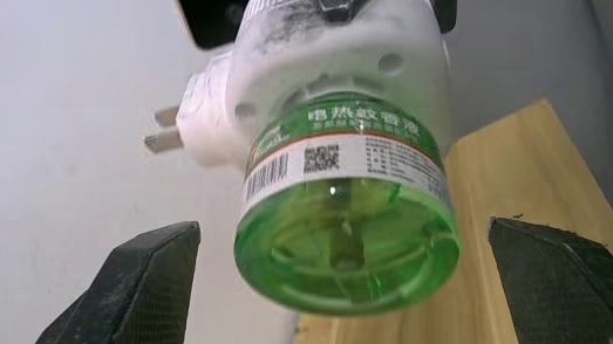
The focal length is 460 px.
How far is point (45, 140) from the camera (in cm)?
36.7
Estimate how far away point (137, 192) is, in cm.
42.2
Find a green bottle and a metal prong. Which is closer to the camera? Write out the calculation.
Green bottle: pixel (348, 225), depth ≈ 8.8 cm
Metal prong: pixel (165, 142), depth ≈ 13.5 cm
Comparison: 8.8 < 13.5
Answer: green bottle
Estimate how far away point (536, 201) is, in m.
0.394
